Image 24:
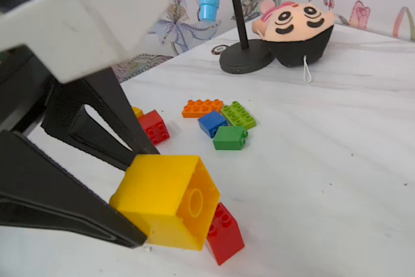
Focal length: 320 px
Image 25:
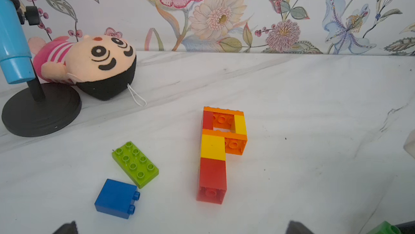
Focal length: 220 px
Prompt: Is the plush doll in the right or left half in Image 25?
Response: left

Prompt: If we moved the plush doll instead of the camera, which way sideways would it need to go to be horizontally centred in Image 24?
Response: left

